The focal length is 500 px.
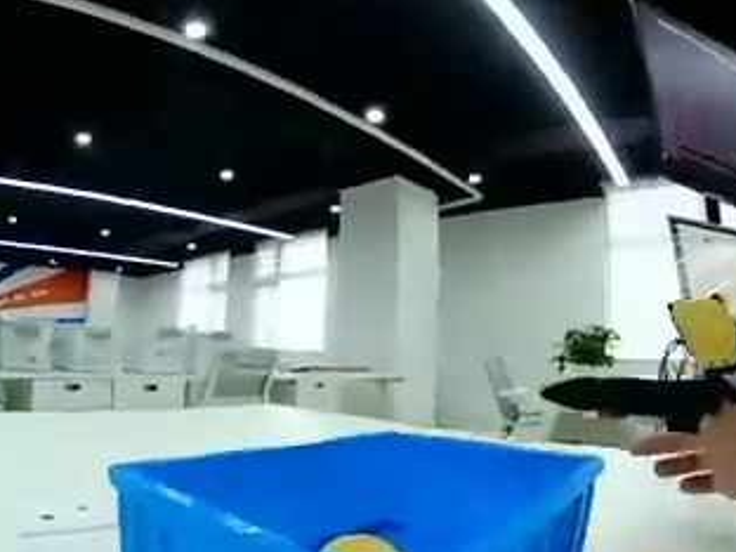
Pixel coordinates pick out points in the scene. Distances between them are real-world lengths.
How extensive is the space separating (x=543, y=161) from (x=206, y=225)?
3.95 meters

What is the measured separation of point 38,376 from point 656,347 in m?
4.65

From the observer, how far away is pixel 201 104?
3595 mm

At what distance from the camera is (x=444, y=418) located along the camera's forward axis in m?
5.10

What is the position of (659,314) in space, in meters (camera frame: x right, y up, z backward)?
(2.703, -0.258, -4.021)

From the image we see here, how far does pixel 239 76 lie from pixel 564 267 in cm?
342.9

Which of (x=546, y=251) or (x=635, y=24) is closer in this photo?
(x=635, y=24)

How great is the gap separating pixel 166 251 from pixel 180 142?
7.977ft

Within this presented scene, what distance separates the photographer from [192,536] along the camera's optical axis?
0.481ft

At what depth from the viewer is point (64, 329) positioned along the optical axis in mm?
1968

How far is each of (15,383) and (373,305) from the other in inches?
122.27

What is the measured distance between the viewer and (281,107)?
12.166ft

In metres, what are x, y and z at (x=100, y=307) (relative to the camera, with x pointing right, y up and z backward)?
(-3.423, -0.338, -5.737)

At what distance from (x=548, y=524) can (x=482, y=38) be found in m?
3.23

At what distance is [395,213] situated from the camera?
451.1 centimetres

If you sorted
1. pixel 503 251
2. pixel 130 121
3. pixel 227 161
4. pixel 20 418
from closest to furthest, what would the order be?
pixel 20 418 → pixel 130 121 → pixel 227 161 → pixel 503 251

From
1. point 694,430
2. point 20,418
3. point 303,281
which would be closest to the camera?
point 694,430

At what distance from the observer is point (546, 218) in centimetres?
495.4

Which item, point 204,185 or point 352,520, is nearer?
point 352,520

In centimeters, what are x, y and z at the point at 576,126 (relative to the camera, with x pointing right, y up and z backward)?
(171.6, 124.9, -369.2)

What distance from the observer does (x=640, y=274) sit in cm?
422.7

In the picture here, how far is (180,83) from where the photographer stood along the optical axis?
10.846 feet

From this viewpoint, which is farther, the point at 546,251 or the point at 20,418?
the point at 546,251
